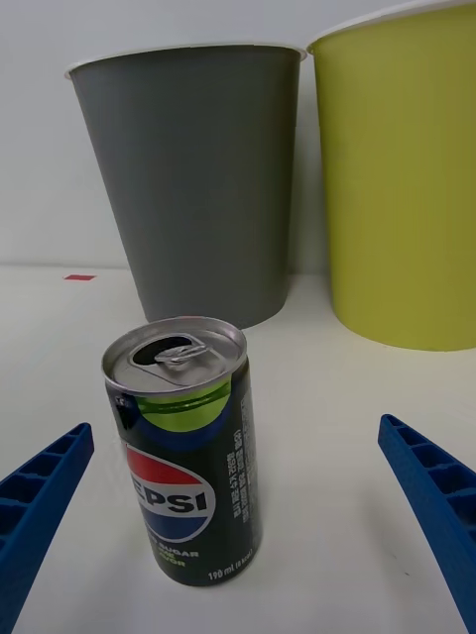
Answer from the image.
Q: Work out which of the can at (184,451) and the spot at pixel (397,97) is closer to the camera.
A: The can at (184,451)
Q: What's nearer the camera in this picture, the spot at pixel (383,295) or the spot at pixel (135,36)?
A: The spot at pixel (383,295)
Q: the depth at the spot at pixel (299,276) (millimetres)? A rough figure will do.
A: Approximately 500mm
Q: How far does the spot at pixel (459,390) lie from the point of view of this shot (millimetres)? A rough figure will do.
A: Approximately 268mm
